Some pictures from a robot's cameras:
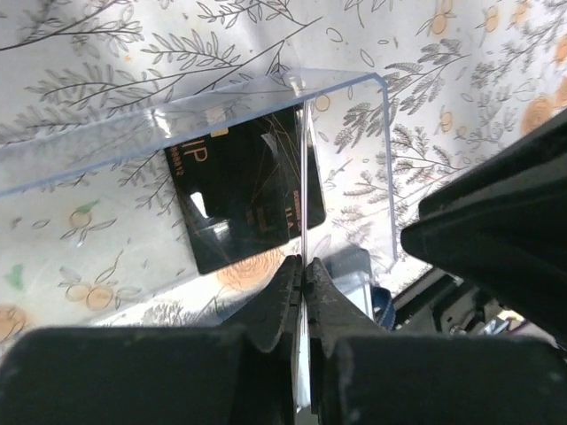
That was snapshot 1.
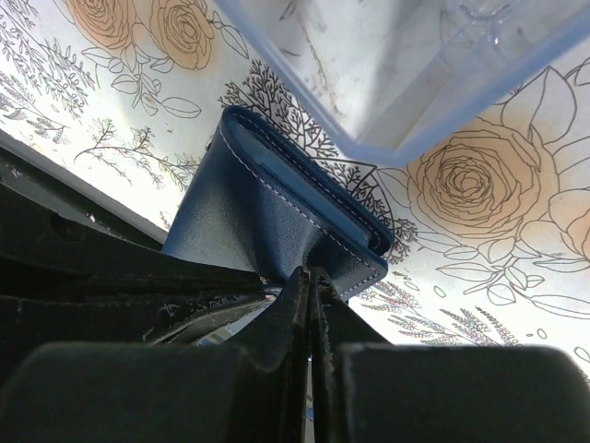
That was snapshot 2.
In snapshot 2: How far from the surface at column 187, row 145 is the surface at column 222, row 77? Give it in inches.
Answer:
around 1.6in
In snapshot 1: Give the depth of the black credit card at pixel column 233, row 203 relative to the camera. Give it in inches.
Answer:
around 7.9in
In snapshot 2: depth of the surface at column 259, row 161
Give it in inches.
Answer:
around 5.2in
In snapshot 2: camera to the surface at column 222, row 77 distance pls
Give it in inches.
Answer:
around 5.4in
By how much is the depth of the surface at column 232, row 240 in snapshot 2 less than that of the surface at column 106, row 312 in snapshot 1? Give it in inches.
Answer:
1.5in
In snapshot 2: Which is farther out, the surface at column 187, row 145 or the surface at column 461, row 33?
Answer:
the surface at column 187, row 145
